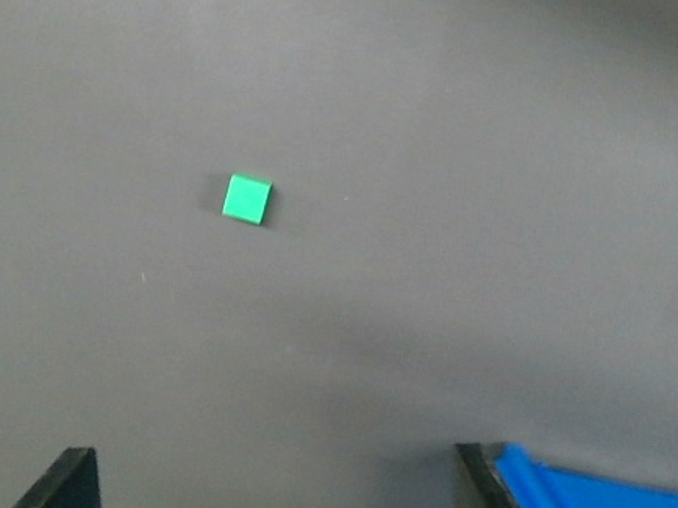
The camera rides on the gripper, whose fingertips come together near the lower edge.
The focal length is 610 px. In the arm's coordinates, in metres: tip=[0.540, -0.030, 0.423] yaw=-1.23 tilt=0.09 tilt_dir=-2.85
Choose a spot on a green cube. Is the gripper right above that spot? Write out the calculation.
Green cube: at (246, 199)
Where the gripper would land: (307, 242)
Gap right in the picture ≈ -0.055 m
Gap up in the picture ≈ 0.044 m
Picture right, in the arm's axes = (cos(yaw), sin(yaw)) = (cos(-1.23), sin(-1.23)) = (0.334, -0.942)
Picture up, in the arm's axes = (-sin(yaw), cos(yaw)) = (0.942, 0.334)
Move = gap right × picture right + gap up × picture up = -0.055 × (0.334, -0.942) + 0.044 × (0.942, 0.334) = (0.023, 0.067) m
New position = tip + move = (0.540, -0.030) + (0.023, 0.067) = (0.563, 0.037) m
Distance to move = √(0.023² + 0.067²) = 0.071 m
Lined up (within 0.02 m)? 0.071 ≥ 0.02, so no
